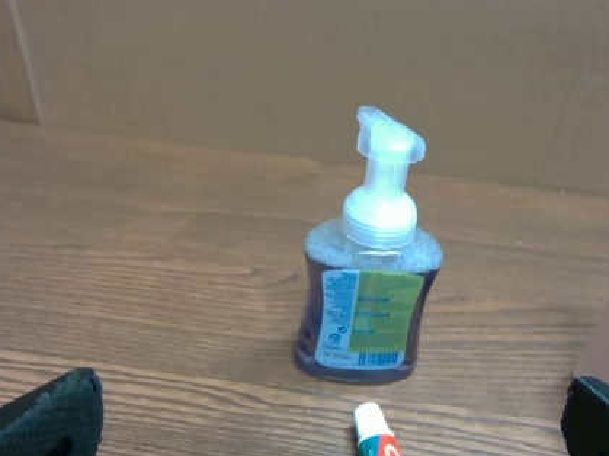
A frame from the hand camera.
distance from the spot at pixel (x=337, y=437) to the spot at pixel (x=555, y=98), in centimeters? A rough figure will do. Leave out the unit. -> 47
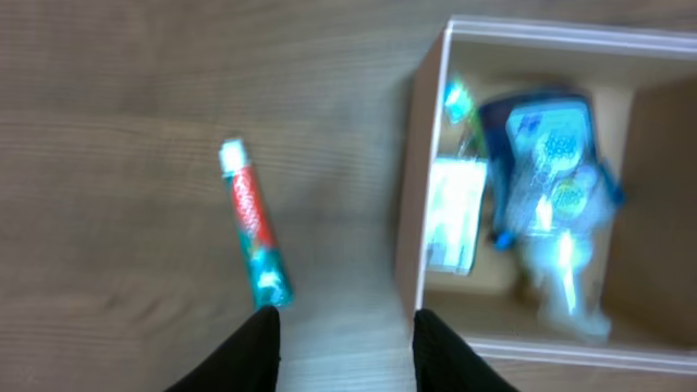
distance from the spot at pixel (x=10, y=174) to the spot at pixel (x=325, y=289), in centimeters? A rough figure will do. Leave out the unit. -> 29
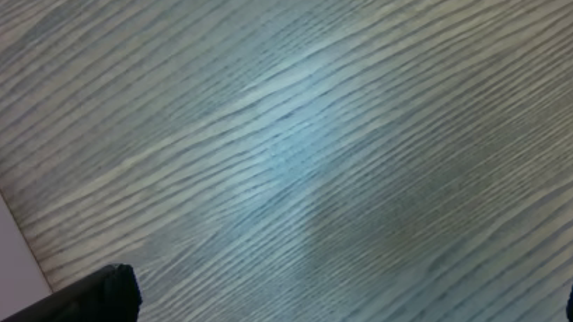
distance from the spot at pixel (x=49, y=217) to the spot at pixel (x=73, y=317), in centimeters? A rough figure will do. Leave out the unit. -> 28
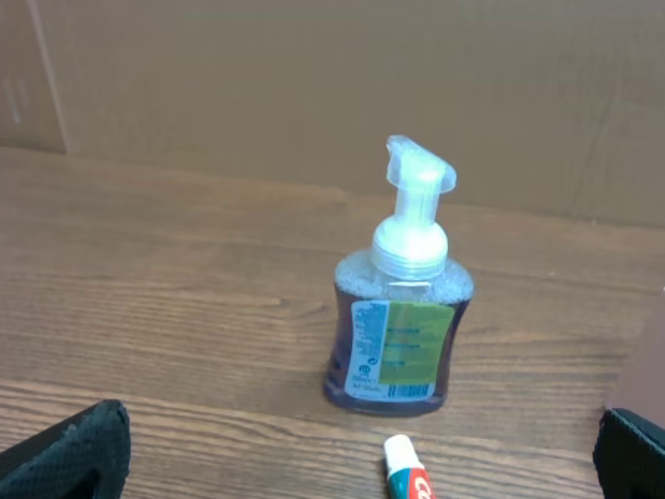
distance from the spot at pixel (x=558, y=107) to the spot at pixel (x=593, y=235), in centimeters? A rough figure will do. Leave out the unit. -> 16
